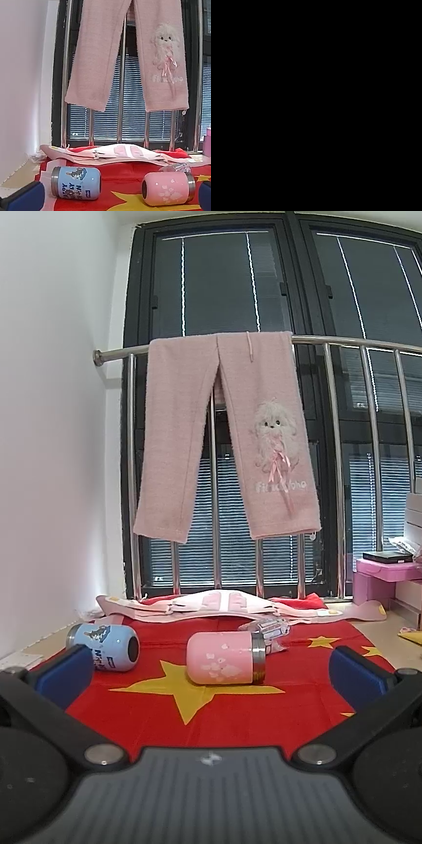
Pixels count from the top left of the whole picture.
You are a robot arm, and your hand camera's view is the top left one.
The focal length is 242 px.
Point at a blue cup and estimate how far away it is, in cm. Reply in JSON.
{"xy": [75, 183], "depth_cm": 52.1}
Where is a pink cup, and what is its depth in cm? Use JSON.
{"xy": [167, 188], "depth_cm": 50.5}
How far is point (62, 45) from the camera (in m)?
1.05
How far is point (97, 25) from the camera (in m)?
0.95
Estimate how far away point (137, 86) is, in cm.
110.0
